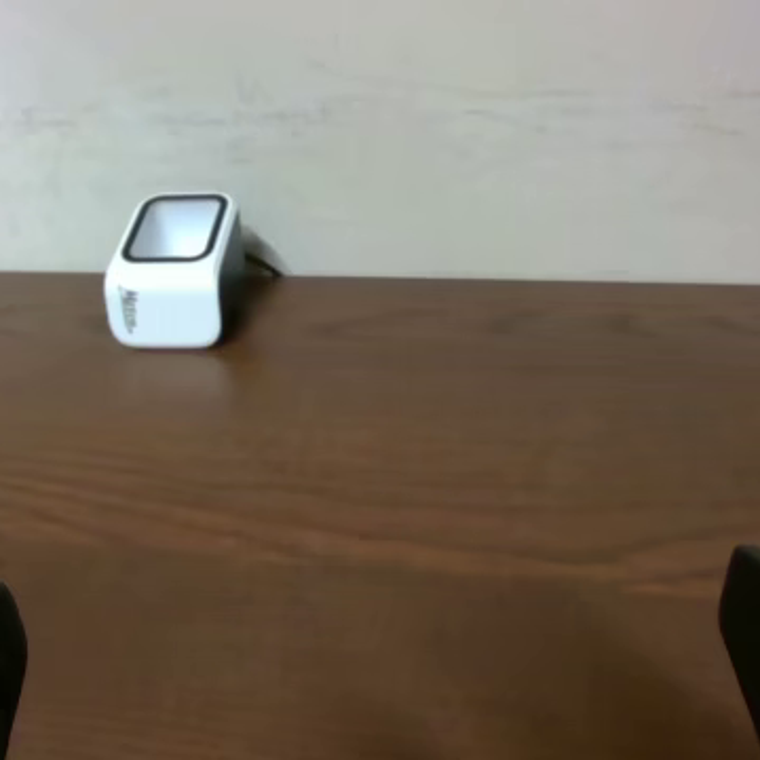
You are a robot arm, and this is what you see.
> How far off is the scanner at (176, 269) from the hand's fingertips?
42.8 centimetres
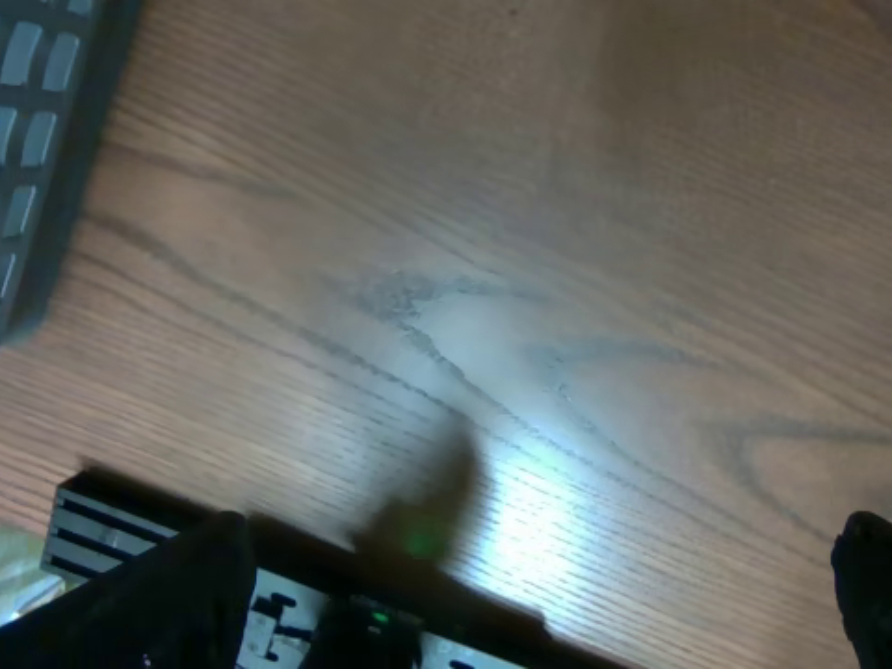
> How far off is the green glint at (411, 539) from the hand's fingertips?
29.9 centimetres
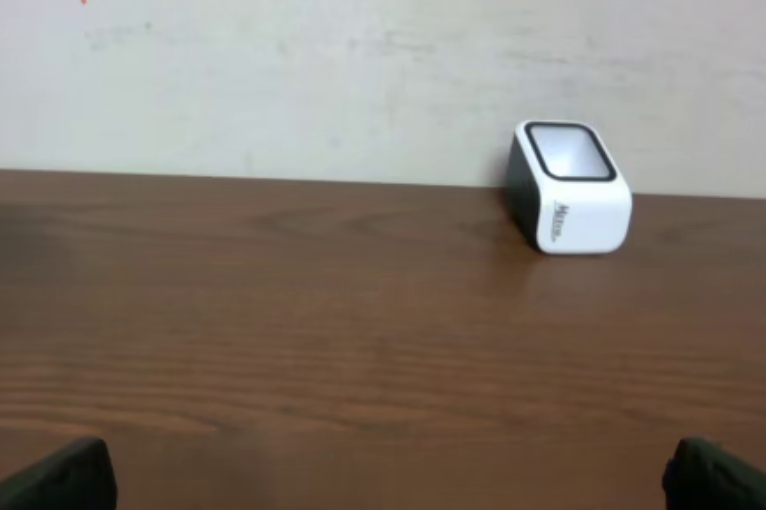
> How far off is the scanner at (569, 187) from the hand's fingertips?
43.0 centimetres
